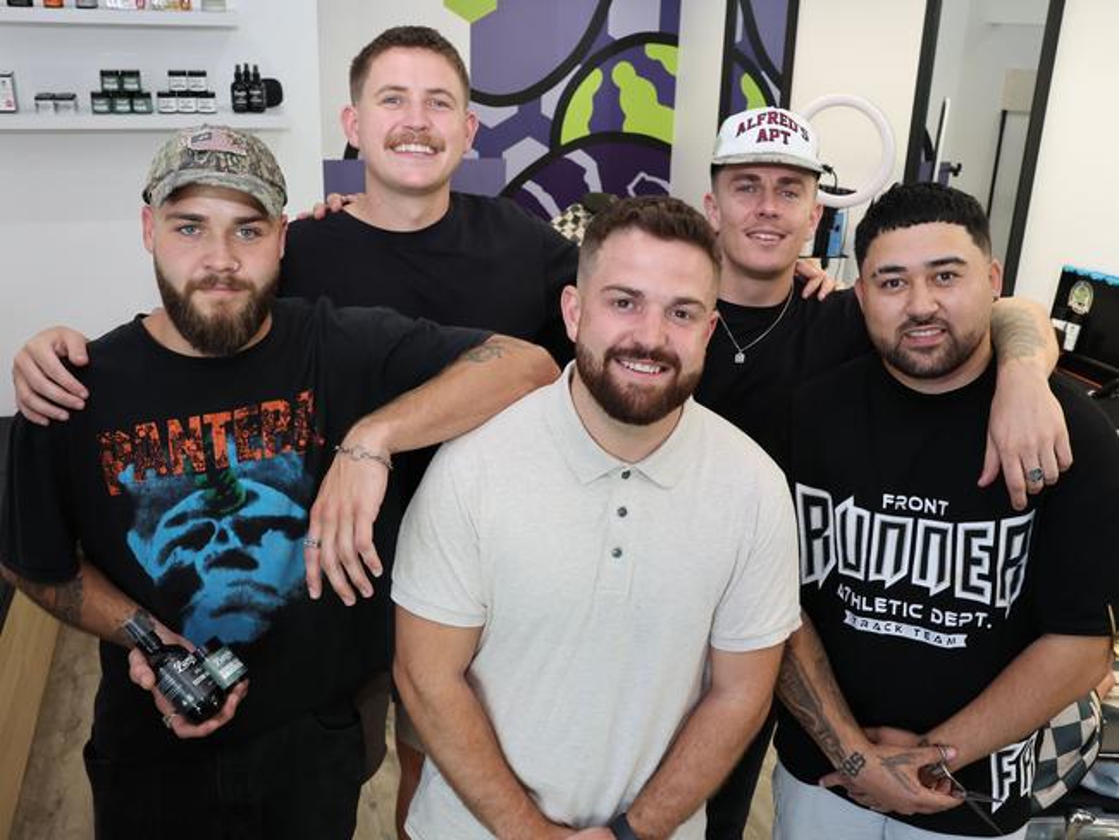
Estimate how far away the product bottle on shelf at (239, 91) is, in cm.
402.3
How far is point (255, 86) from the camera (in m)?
4.027
